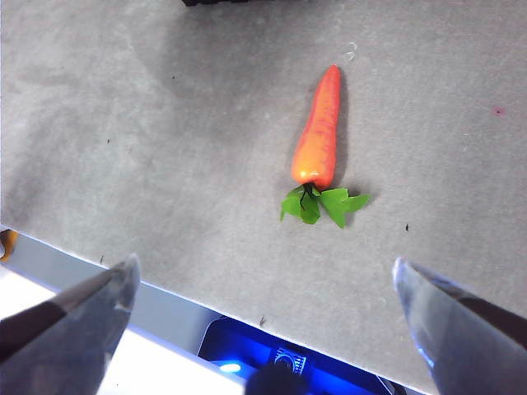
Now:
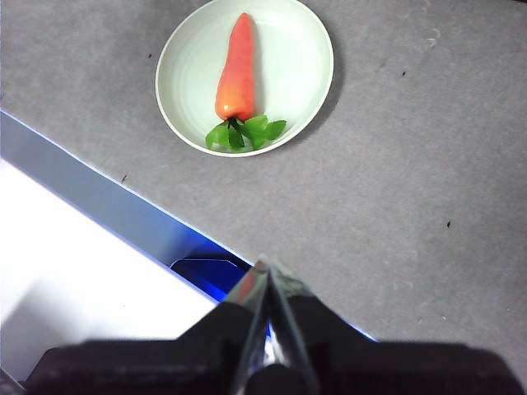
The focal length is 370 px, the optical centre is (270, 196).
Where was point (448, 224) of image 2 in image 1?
[406, 227]
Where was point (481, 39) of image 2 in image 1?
[396, 39]
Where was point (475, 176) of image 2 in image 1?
[421, 172]
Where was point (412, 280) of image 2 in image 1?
[384, 294]
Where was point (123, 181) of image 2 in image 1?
[101, 261]
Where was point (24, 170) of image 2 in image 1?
[21, 272]
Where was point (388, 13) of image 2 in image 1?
[304, 42]
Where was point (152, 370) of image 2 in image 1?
on the gripper
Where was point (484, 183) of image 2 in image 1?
[432, 177]
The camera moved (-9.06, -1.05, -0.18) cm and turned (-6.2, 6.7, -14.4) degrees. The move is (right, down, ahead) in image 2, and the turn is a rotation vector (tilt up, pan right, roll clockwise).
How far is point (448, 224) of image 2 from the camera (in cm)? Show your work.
Match in image 1: (406, 227)
Lens distortion: small
With the camera's turn undone = (406, 227) rotated by (6.2, -6.7, 14.4) degrees = (352, 213)
Parallax in x = 352 − 448 = -96 px
Pixels from centre = 352 − 270 = 82 px
Depth = (focal length × move right − pixels from centre × move ahead) / parallax = (370 × (-9.06) − 82 × (-0.18)) / (-96) = (-3352.2 − (-14.76)) / (-96) = -3337.44 / (-96) = 34.8 cm
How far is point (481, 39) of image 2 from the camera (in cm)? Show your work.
Match in image 1: (396, 39)
Lens distortion: small
With the camera's turn undone = (396, 39) rotated by (6.2, -6.7, 14.4) degrees = (394, 29)
Parallax in x = 394 − 481 = -87 px
Pixels from centre = 394 − 270 = 124 px
Depth = (focal length × move right − pixels from centre × move ahead) / parallax = (370 × (-9.06) − 124 × (-0.18)) / (-87) = (-3352.2 − (-22.32)) / (-87) = -3329.88 / (-87) = 38.3 cm
